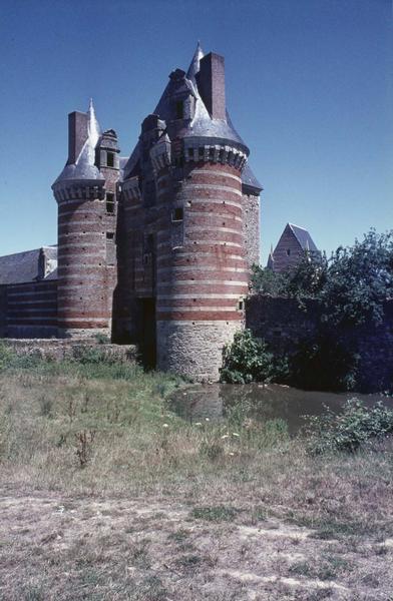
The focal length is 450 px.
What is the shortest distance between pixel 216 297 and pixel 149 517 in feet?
47.8

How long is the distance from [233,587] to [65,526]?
2250 millimetres

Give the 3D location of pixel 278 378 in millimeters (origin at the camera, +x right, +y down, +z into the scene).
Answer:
(3619, 3441, 19781)

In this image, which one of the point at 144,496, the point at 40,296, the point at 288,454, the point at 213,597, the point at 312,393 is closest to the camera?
the point at 213,597

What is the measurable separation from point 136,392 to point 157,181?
10.5 meters

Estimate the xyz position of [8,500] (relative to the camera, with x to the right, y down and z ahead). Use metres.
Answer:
(-2.55, 2.71, 6.06)

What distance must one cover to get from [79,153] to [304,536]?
77.9 ft

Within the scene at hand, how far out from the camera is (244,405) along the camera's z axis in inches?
576

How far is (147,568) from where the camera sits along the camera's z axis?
4.27 m

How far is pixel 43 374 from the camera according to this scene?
1711cm

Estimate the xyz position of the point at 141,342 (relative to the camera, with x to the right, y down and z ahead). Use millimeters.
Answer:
(-3030, 2307, 24766)

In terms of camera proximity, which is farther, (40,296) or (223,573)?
(40,296)

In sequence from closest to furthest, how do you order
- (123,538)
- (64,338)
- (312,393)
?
(123,538)
(312,393)
(64,338)

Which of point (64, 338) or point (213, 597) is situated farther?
point (64, 338)

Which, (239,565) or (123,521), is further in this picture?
(123,521)

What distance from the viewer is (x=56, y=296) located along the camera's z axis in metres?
28.1

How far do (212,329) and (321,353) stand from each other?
4.81 metres

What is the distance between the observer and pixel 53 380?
52.7ft

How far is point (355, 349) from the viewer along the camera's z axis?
1870 cm

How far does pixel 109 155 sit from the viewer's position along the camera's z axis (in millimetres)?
24953

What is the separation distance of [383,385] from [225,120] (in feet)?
44.5

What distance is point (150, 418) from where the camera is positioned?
12453 mm

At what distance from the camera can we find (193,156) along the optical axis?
19594 mm
